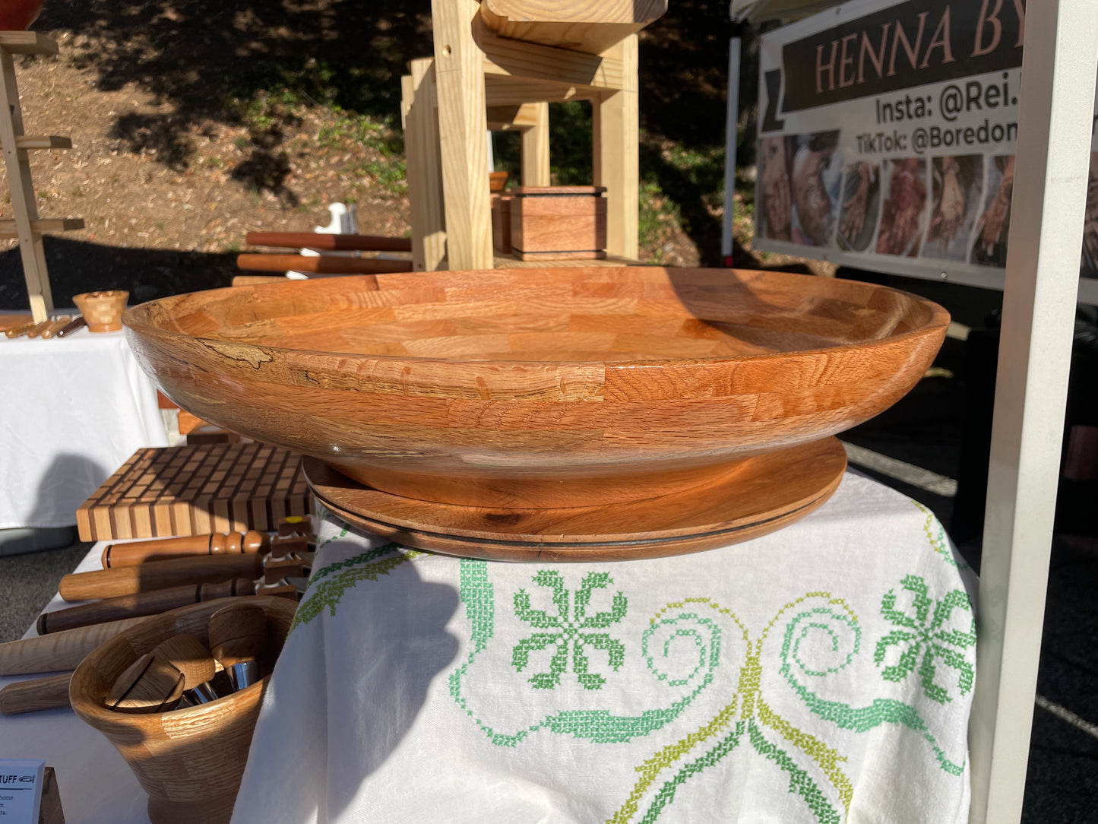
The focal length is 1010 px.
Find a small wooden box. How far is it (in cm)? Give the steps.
Position in the image: (558, 222)
Edge pixels: (511, 223), (605, 222)
Size in pixels = √((605 − 511)² + (223 − 222)²) = 94 px
True size ≈ 11.5 cm
Distance from the camera = focal length × true size / size in pixels = 1010 × 11.5 / 94 = 123.6 cm
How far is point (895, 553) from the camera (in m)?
0.611
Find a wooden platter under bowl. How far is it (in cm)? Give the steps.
Position in the image: (599, 525)
Edge pixels: (322, 503), (836, 486)
Size in pixels = √((836 − 322)² + (503 − 486)²) = 514 px
True size ≈ 29.0 cm
Distance from the camera = focal length × true size / size in pixels = 1010 × 29.0 / 514 = 57.0 cm
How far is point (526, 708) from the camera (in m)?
0.591
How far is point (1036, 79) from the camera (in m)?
0.568
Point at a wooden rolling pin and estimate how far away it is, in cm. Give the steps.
Position in the image: (140, 604)
Edge pixels: (37, 624), (299, 567)
Size in pixels = √((299 − 37)² + (624 − 567)²) = 268 px
True size ≈ 23.7 cm
Distance from the camera = focal length × true size / size in pixels = 1010 × 23.7 / 268 = 89.3 cm
